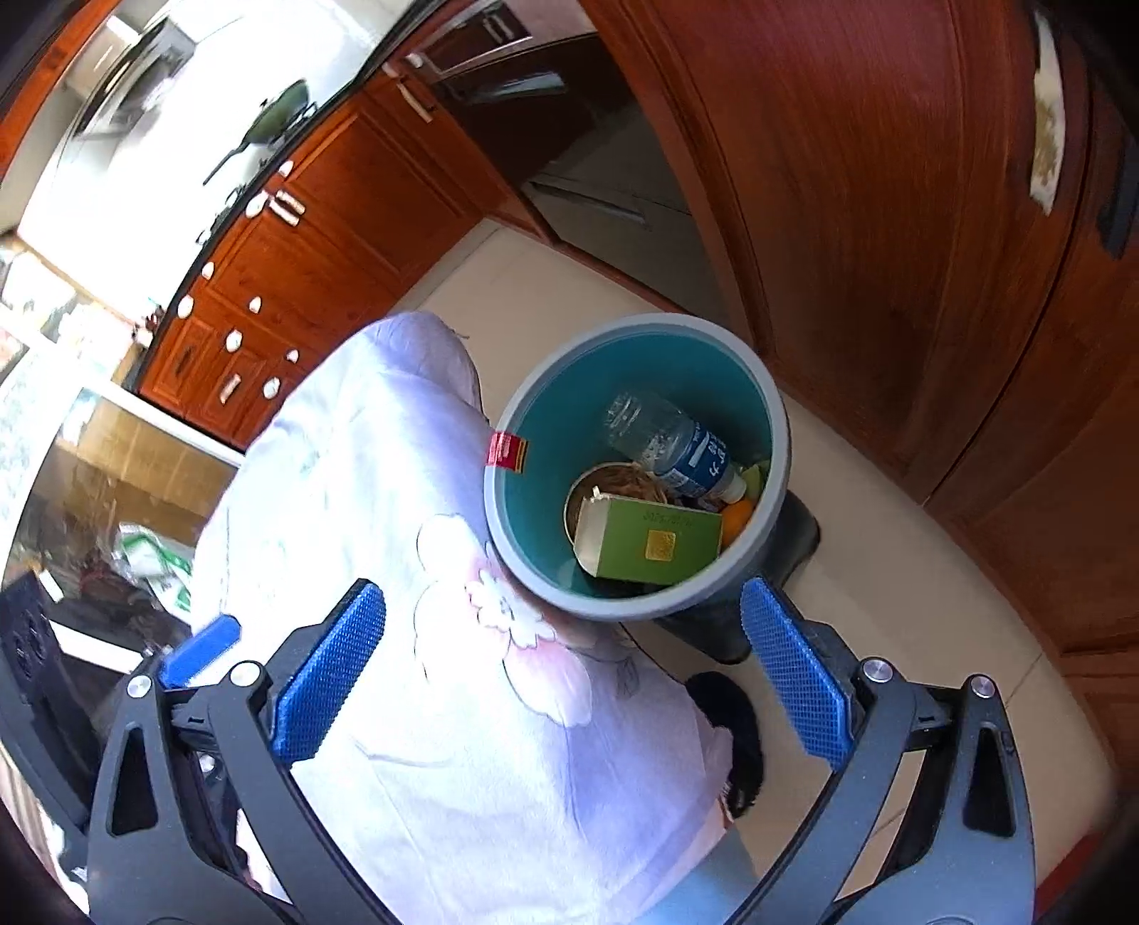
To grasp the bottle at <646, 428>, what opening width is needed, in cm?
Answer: Roughly 6.2 cm
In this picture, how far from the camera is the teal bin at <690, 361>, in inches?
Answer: Roughly 13.7 in
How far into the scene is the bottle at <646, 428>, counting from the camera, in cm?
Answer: Roughly 37.8 cm
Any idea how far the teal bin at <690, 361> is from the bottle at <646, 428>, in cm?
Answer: Roughly 7.0 cm
